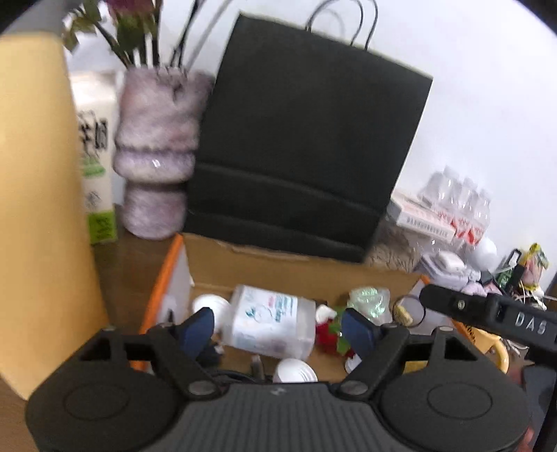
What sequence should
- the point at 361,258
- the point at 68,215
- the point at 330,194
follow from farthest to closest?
the point at 361,258 → the point at 330,194 → the point at 68,215

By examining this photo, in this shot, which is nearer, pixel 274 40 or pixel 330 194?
pixel 274 40

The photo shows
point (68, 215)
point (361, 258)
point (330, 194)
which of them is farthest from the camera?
point (361, 258)

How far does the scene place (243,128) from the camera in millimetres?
273

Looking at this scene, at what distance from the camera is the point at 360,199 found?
320 millimetres

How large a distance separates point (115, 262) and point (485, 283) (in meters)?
0.77

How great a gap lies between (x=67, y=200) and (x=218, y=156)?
0.677 feet

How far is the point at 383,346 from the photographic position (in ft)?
0.27

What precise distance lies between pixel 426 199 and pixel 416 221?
0.17 meters

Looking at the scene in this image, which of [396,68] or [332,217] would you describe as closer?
[396,68]

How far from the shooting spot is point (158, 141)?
0.859ft

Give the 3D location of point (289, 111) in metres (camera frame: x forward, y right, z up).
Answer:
(0.263, 0.012, 0.159)

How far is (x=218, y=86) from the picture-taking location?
9.53 inches

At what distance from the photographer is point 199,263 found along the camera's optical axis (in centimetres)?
27.6

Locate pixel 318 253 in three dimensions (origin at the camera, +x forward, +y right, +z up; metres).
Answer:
(0.364, 0.056, -0.004)

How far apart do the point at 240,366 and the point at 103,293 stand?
0.588 feet

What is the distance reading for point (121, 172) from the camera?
0.28m

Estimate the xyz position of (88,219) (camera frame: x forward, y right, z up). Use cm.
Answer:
(27.4, -25.4, 4.2)

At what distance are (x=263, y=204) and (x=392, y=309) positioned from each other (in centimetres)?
23.3

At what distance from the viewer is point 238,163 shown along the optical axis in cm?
29.5

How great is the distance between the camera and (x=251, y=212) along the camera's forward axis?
33.0 cm

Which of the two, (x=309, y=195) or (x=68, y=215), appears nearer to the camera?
(x=68, y=215)

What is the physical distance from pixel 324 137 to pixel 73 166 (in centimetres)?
25.7
